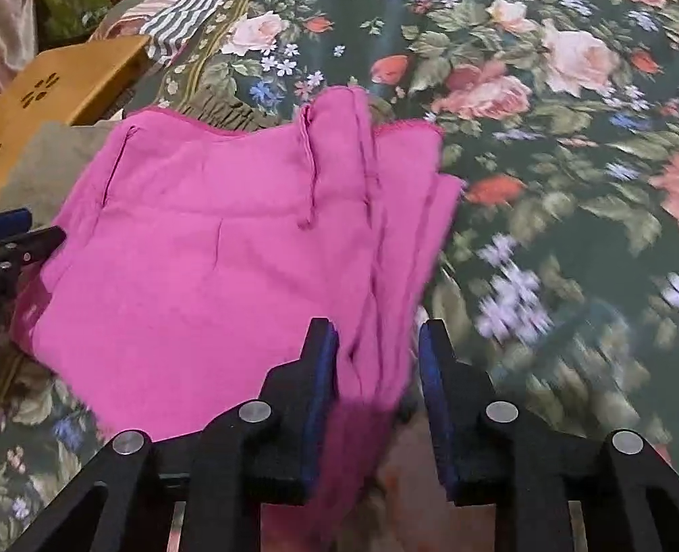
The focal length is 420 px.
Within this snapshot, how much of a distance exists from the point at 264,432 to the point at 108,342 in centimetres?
13.1

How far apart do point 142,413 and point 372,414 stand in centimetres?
9.7

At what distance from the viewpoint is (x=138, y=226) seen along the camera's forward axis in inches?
7.80

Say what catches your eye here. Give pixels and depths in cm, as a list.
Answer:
- bedspread (656, 123): 16.5 cm

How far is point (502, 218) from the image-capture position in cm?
14.3

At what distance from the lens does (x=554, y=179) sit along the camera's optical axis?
0.144m

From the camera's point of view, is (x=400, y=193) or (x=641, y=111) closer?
(x=400, y=193)

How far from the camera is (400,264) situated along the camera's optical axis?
5.51 inches

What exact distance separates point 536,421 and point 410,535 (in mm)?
49

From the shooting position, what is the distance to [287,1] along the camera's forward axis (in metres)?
0.307

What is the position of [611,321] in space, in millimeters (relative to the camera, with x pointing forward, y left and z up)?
(100, -77, -15)

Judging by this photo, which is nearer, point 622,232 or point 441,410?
point 441,410

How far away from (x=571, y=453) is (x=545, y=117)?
0.203 metres

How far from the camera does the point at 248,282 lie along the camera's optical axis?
15.9 cm

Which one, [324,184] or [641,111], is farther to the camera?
[641,111]

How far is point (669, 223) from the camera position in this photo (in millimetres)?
111

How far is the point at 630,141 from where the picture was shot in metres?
0.155

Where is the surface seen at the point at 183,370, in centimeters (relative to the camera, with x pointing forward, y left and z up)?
(15.2, 6.1, -3.8)
